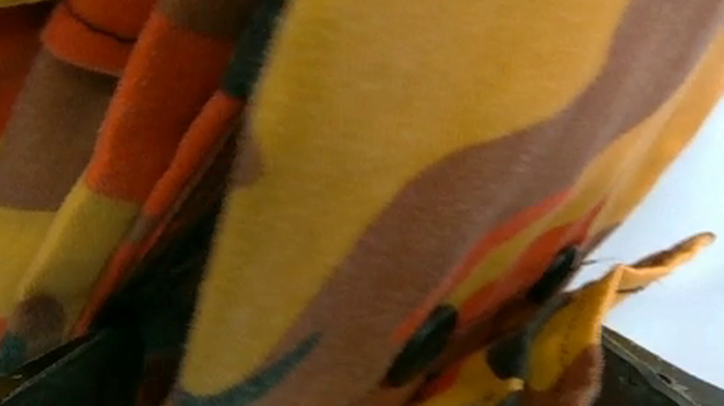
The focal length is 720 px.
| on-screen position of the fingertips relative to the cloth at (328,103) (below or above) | below |
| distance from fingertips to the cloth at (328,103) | 73 mm |
